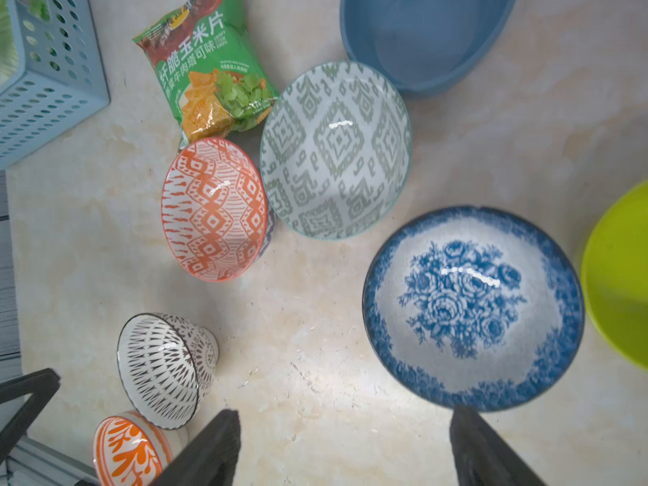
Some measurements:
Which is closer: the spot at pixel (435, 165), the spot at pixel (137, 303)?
The spot at pixel (435, 165) is closer.
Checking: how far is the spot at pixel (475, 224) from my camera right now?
It's 0.155 m away.
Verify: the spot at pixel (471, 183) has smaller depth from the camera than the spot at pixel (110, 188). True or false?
True
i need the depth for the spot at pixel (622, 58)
Looks like 0.174 m.
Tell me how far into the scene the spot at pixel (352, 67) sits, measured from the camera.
It's about 0.195 m away.
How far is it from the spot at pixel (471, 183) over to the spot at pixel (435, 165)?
Just about 0.031 m.
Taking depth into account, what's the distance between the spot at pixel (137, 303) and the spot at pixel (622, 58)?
~0.527 m
